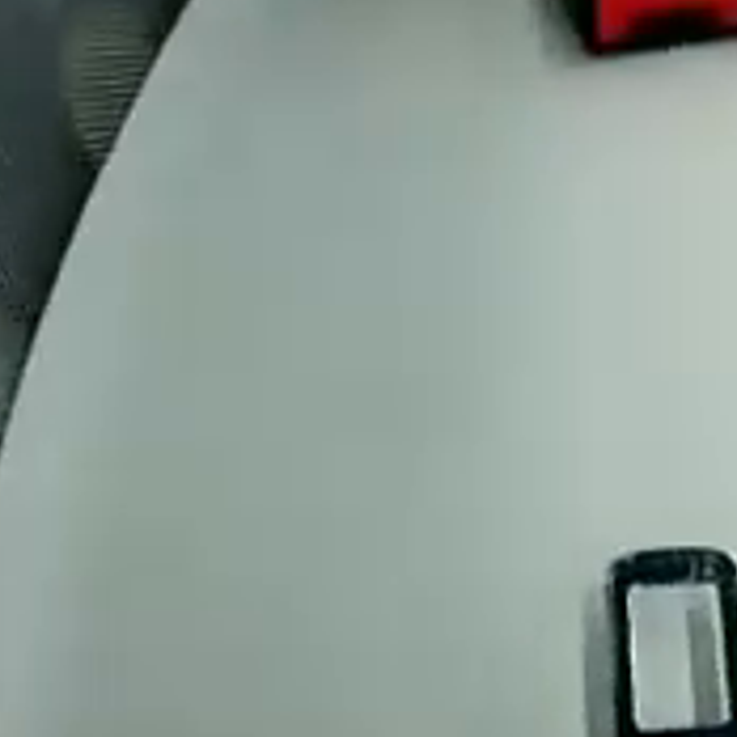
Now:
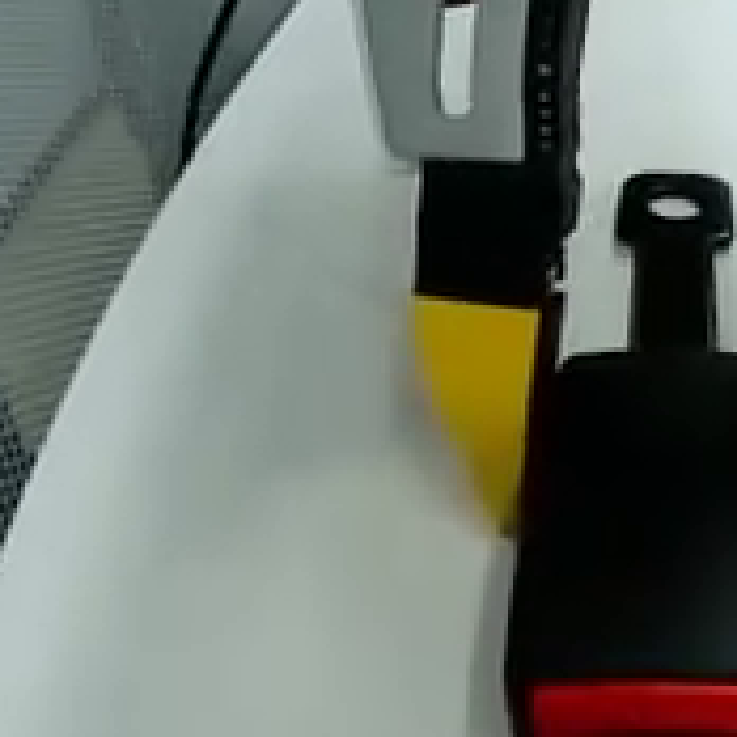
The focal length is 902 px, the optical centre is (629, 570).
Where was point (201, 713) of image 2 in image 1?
[320, 75]
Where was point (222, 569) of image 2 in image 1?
[330, 22]
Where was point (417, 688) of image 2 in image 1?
[464, 40]
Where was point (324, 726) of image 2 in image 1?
[405, 63]
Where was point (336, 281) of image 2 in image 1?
out of view
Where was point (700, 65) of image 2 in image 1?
out of view
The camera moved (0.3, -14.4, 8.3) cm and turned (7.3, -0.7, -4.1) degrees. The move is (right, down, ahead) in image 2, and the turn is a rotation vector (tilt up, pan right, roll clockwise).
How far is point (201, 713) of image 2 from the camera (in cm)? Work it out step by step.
In image 1: (320, 75)
Lens distortion: too large to triangulate
Depth by eye ≈ 15.2 cm
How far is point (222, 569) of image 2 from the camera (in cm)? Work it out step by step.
In image 1: (330, 22)
Lens distortion: too large to triangulate
Depth by eye ≈ 16.8 cm
